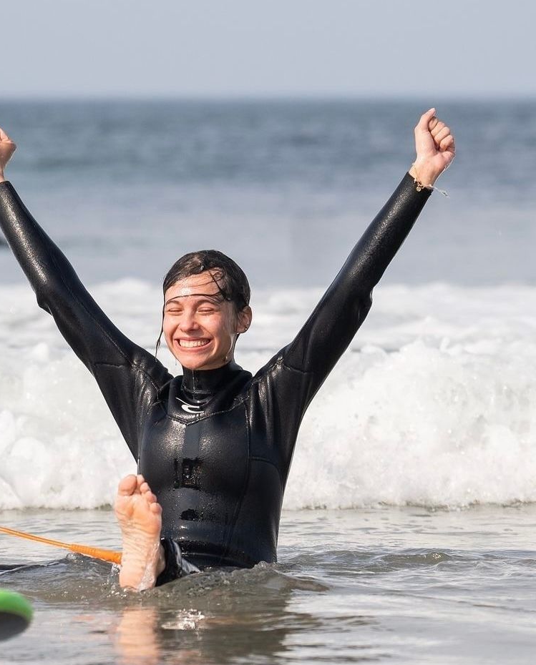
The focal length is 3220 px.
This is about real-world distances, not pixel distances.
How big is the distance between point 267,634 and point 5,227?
72.0 inches

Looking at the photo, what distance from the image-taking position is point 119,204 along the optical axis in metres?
54.8

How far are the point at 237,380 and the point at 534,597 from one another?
3.62ft

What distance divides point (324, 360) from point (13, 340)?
10430mm

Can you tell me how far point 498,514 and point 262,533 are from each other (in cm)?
396

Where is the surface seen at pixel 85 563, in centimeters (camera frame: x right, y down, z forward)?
(-58, 73, 1024)

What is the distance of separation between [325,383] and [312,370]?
6762 millimetres

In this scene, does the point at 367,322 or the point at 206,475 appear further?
the point at 367,322

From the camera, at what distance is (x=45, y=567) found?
33.0 ft

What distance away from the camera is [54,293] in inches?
378

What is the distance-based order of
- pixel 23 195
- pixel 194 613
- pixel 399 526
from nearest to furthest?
pixel 194 613, pixel 399 526, pixel 23 195

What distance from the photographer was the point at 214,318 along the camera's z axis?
30.8ft

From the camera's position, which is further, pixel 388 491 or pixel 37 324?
pixel 37 324

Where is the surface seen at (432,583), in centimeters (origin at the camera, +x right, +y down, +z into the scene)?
(52, 79, 1018)

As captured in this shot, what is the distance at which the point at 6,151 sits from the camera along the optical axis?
1001 centimetres

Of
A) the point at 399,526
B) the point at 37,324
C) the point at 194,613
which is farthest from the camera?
the point at 37,324

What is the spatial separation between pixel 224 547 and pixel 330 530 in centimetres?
313

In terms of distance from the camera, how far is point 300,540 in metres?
12.1

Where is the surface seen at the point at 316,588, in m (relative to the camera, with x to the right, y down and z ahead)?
(0.15, 0.79, 9.91)

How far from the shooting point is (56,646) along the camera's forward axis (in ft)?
27.6

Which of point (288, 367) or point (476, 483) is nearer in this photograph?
point (288, 367)

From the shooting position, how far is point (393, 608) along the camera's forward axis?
938 cm

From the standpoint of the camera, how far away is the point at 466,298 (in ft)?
78.3
